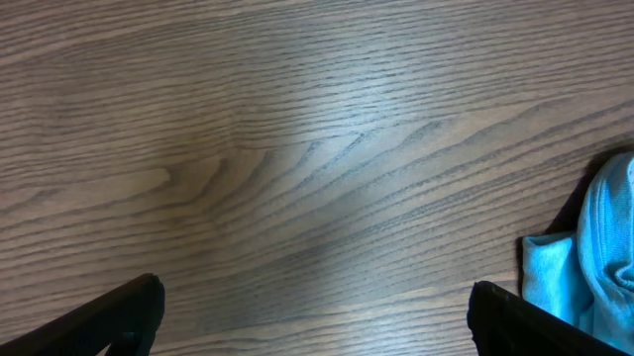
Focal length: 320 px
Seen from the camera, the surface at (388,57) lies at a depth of 0.21 m.
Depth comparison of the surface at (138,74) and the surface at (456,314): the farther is the surface at (456,314).
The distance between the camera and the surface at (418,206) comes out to 0.23 m.
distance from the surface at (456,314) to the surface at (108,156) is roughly 0.27 m
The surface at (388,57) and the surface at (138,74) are 0.16 m apart.
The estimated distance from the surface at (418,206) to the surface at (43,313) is 0.27 m.
